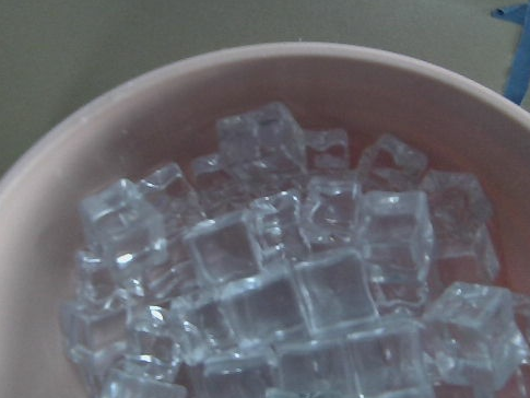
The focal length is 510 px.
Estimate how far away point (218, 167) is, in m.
0.177
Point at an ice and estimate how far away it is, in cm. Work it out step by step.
Pixel: (332, 280)
Edge pixels: (325, 253), (345, 328)
Apparent span = sqrt((345 - 325)^2 + (328 - 253)^2) = 78 px
Real span: about 2.4 cm
Depth = focal length * real span / apparent span = 510 * 2.4 / 78 = 15.7 cm
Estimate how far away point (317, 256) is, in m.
0.166
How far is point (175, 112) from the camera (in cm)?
15.3
